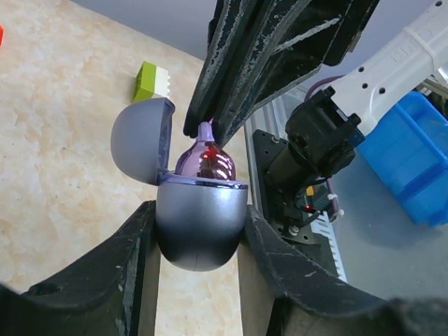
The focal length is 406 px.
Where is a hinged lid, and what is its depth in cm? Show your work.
Pixel: (141, 138)
Endpoints: (136, 180), (145, 99)
Span in the image = √((145 - 136)² + (180 - 99)²) = 81 px
Actual span ≈ 2.4 cm
Distance = focal length · actual span / span in the image = 406 · 2.4 / 81 = 12.0 cm
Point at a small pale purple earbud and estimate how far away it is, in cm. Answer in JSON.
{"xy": [205, 135], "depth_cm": 12.6}
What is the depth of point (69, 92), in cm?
50.9
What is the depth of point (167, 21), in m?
0.750
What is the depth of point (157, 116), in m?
0.118
